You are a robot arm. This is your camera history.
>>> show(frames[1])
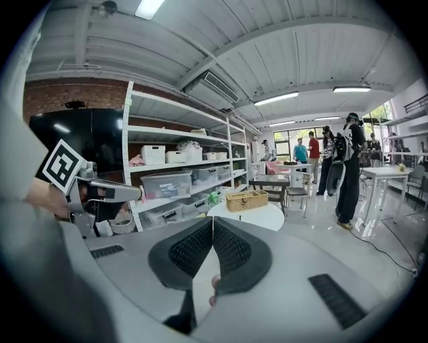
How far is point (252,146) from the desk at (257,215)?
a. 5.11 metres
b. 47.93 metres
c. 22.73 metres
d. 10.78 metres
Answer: a. 5.11 metres
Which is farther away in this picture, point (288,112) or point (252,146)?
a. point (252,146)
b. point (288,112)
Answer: a. point (252,146)
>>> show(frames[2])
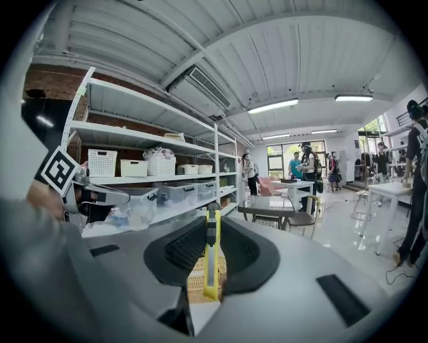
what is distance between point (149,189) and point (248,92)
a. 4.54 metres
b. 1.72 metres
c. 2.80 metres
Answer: c. 2.80 metres
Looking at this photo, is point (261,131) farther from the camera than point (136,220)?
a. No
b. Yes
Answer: b. Yes
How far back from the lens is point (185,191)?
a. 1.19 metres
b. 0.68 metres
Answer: a. 1.19 metres
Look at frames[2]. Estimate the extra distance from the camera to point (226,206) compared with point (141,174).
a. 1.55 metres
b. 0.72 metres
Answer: a. 1.55 metres
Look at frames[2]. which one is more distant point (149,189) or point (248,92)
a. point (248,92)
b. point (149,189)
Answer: a. point (248,92)
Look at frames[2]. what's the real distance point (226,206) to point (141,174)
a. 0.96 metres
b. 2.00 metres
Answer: b. 2.00 metres
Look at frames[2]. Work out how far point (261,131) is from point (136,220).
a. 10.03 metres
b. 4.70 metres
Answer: b. 4.70 metres
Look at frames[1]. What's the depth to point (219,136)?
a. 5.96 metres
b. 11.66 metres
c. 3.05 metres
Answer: c. 3.05 metres
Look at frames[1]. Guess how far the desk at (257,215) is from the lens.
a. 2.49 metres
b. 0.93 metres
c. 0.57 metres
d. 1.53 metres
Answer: c. 0.57 metres
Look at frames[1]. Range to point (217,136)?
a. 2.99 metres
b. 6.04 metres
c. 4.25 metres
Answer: a. 2.99 metres
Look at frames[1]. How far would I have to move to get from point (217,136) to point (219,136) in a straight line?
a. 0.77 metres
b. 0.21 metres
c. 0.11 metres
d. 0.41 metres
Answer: c. 0.11 metres
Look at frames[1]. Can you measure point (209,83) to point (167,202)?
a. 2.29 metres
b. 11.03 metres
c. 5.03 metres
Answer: a. 2.29 metres
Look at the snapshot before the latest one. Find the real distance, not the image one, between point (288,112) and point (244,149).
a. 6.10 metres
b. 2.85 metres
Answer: b. 2.85 metres
